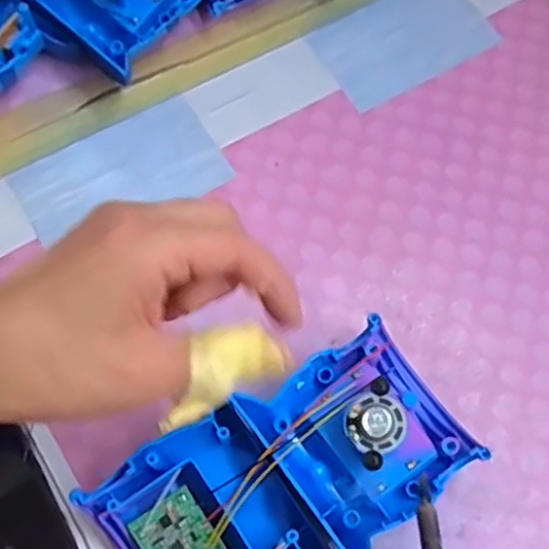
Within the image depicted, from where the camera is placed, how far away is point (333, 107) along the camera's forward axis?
40.9cm

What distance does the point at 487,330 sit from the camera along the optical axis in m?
0.362

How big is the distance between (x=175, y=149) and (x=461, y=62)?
0.181 m

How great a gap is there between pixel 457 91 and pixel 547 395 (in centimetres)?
18.4

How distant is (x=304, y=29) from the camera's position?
432 mm

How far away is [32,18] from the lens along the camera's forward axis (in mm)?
378

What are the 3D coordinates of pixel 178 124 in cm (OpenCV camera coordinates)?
(-5.4, -8.4, 39.9)

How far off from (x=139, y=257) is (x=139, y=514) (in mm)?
129

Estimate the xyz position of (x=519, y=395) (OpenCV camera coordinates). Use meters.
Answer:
(0.125, 0.062, 0.348)

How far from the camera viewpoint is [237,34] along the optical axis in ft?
1.401

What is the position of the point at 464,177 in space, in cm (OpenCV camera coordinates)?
(10.8, -5.4, 39.6)

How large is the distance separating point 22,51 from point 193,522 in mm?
256

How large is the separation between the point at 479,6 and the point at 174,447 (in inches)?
12.99

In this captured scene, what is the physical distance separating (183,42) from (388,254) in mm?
177

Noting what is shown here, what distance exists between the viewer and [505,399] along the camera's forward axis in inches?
13.63

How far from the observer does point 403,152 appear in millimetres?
398

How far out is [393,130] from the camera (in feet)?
1.323

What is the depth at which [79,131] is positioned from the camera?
15.43 inches
